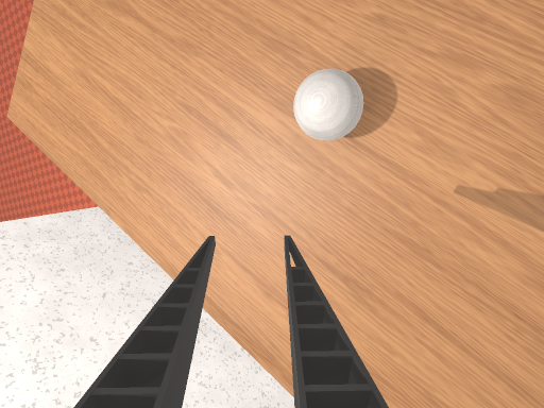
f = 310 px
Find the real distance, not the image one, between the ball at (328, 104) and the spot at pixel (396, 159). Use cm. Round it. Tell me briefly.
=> Going straight from the ball at (328, 104) to the spot at pixel (396, 159) covers 8 centimeters.
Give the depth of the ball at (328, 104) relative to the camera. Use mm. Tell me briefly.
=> The camera sees the ball at (328, 104) at a depth of 232 millimeters.
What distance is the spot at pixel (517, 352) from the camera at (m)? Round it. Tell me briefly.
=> The distance between the lens and the spot at pixel (517, 352) is 0.25 meters.
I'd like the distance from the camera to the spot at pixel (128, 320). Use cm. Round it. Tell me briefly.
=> The camera is separated from the spot at pixel (128, 320) by 59 centimeters.
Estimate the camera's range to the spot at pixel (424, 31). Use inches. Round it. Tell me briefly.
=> Relative to the camera, the spot at pixel (424, 31) sits at a depth of 10 inches.
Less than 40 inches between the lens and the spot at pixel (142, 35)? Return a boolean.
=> true
